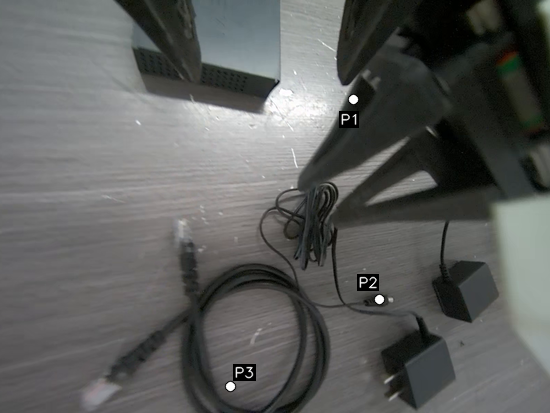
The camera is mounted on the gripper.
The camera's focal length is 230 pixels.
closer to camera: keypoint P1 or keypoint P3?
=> Keypoint P1.
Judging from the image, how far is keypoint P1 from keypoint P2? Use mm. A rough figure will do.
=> 165 mm.
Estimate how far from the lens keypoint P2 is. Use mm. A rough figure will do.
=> 213 mm.
